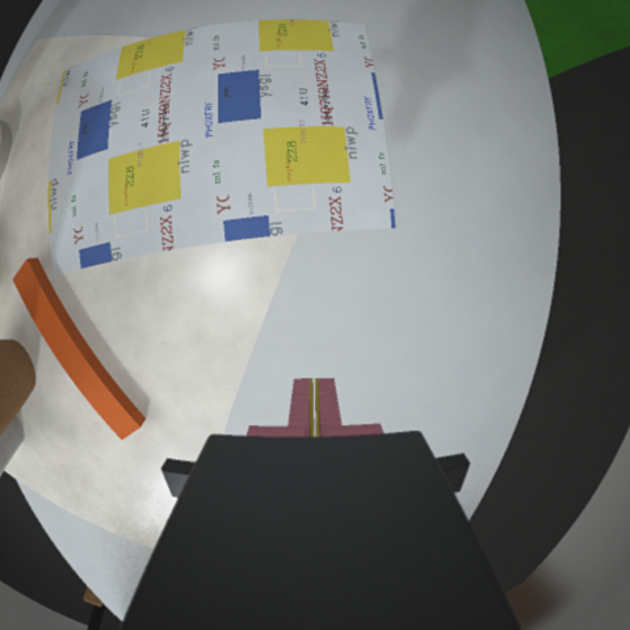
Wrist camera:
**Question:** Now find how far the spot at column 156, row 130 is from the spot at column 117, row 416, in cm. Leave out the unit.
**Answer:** 23.8

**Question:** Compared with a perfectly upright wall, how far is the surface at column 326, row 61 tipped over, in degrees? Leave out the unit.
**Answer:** 90

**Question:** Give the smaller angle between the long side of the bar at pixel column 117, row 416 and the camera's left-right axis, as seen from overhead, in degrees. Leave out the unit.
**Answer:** 57

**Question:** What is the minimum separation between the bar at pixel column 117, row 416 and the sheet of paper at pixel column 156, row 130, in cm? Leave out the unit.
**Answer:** 0.7

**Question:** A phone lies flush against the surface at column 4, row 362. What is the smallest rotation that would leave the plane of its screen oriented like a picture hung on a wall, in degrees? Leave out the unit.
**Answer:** 11

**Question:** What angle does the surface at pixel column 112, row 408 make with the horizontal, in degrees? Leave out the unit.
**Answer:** 1

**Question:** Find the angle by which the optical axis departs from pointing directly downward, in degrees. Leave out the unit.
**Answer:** 15

